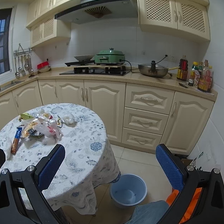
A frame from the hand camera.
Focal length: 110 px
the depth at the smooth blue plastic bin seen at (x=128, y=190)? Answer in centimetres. 75
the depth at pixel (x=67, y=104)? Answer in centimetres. 61
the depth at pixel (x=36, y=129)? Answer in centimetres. 30
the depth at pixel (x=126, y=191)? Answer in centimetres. 74
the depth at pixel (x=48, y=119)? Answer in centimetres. 35
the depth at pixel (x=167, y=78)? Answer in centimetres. 97
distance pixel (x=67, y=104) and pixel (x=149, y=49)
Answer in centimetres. 113
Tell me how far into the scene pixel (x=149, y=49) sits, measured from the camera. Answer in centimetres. 112
